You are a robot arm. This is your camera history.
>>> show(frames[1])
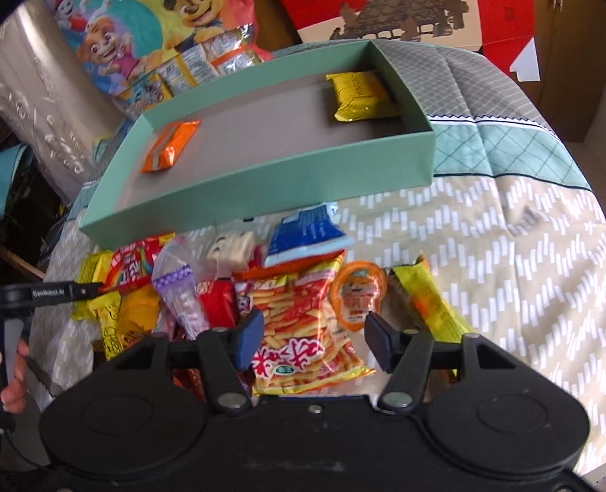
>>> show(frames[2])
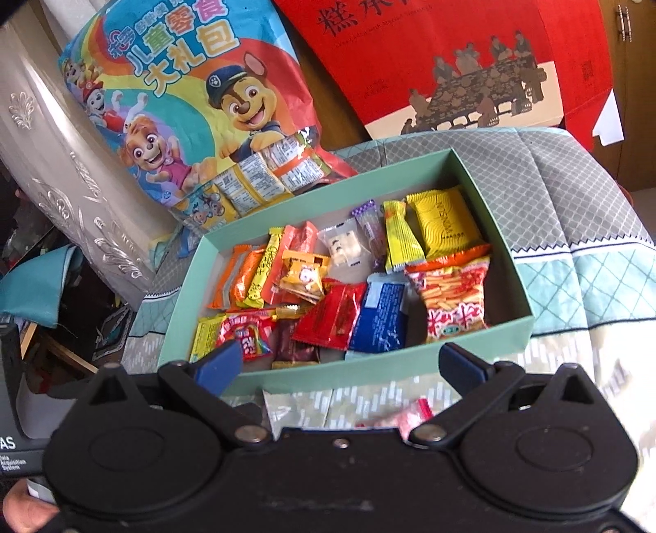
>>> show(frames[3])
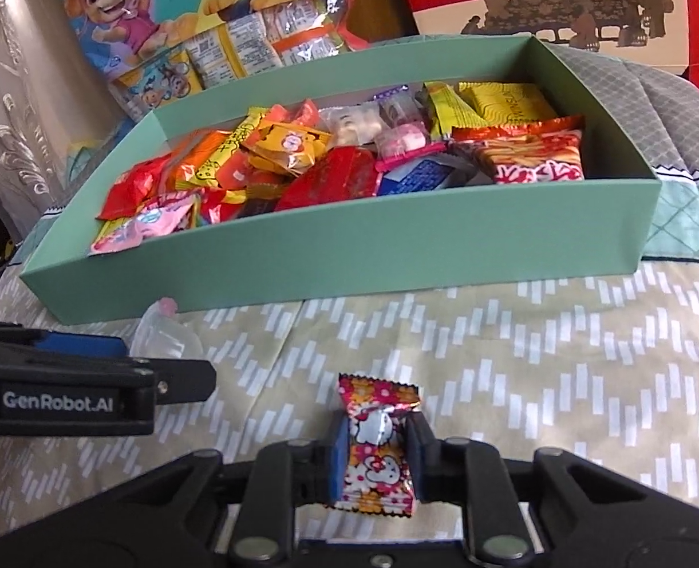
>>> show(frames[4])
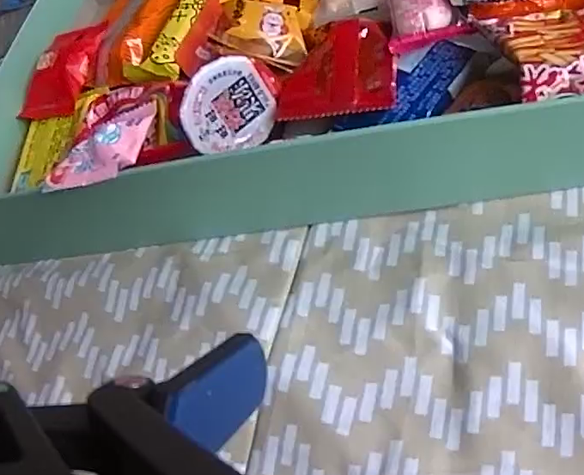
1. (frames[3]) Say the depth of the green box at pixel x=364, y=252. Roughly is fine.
approximately 19 cm
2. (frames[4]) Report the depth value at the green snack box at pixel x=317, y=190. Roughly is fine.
approximately 27 cm
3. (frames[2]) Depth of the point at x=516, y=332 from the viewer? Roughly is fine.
approximately 19 cm
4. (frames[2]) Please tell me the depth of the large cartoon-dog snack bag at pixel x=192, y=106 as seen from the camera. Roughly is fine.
approximately 39 cm
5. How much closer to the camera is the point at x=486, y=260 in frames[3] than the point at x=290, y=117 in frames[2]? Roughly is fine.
21 cm
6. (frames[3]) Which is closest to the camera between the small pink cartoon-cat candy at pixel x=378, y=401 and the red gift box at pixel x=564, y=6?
the small pink cartoon-cat candy
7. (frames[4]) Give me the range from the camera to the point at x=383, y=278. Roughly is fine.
approximately 27 cm
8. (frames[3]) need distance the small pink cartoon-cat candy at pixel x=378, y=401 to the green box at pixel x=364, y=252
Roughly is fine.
approximately 8 cm
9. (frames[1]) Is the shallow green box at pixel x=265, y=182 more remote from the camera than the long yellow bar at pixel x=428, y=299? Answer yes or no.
yes
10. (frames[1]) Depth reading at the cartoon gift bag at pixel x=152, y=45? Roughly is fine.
approximately 34 cm
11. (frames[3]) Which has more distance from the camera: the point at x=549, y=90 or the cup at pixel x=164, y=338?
the point at x=549, y=90
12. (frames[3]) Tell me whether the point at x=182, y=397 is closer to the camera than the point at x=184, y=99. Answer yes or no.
yes
